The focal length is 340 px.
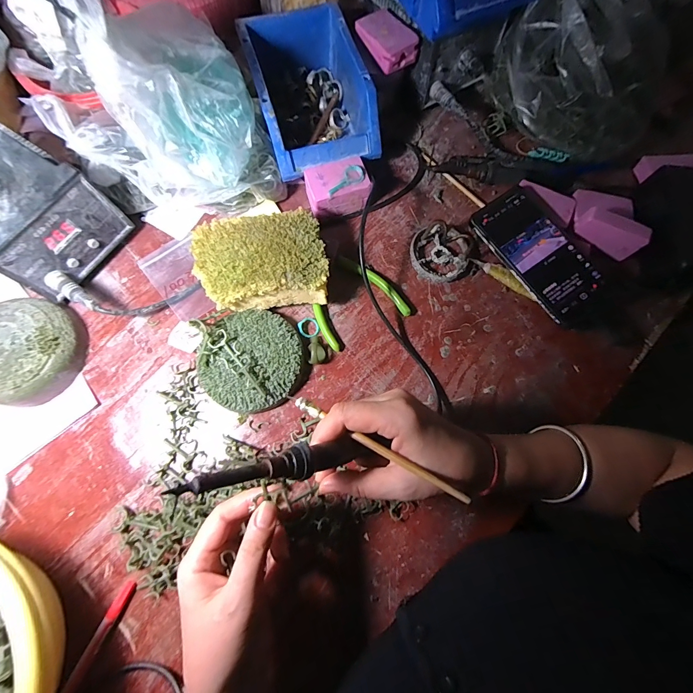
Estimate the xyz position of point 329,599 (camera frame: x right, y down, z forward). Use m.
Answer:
(-0.016, 0.229, 0.307)

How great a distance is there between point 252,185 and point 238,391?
0.222 meters

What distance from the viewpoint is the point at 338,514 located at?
323 millimetres

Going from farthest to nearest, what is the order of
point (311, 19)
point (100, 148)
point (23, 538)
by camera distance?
point (311, 19) > point (100, 148) > point (23, 538)

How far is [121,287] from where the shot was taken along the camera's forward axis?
0.380m

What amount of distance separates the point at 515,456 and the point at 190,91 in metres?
0.426

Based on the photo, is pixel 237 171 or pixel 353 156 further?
pixel 353 156

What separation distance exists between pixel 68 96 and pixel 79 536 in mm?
434

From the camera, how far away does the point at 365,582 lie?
31.2 cm

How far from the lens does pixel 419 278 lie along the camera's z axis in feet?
1.297

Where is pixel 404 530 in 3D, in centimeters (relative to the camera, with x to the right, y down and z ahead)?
(5.6, 17.6, 32.6)

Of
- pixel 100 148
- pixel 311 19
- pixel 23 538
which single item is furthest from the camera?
pixel 311 19

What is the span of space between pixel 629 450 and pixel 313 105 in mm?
503

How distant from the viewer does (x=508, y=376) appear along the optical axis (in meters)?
0.370

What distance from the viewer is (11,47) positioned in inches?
13.68

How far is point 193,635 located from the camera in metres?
0.223

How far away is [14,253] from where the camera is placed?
11.90 inches

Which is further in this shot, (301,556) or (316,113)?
(316,113)

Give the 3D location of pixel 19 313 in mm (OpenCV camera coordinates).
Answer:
(-318, -32, 331)

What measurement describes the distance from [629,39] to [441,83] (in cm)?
19.5

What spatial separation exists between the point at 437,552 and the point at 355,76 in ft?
1.658

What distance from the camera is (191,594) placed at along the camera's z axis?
23.2cm

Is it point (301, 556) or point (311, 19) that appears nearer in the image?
point (301, 556)
